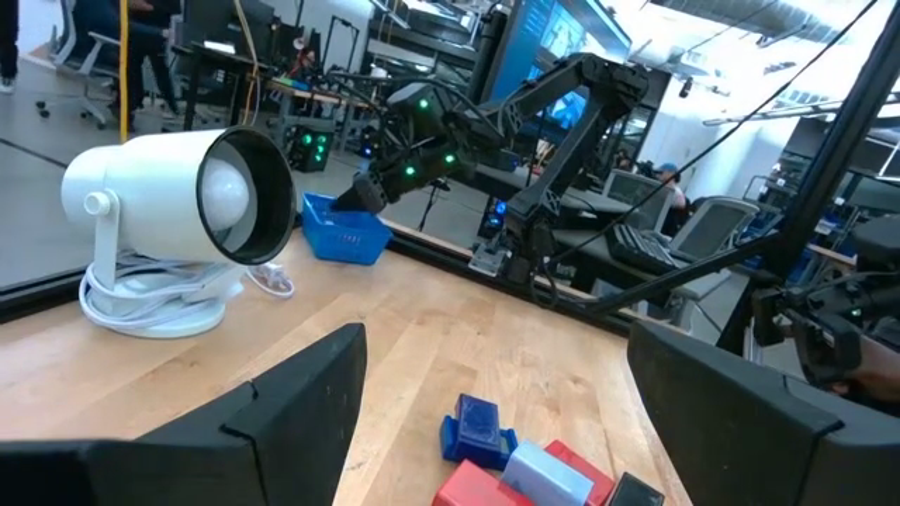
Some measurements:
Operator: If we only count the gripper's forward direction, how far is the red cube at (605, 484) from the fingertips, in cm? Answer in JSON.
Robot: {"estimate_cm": 16.3}
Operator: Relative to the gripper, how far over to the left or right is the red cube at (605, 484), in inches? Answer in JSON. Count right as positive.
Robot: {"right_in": 4.0}
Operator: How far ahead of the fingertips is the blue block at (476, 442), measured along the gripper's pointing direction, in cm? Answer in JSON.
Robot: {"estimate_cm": 17.3}
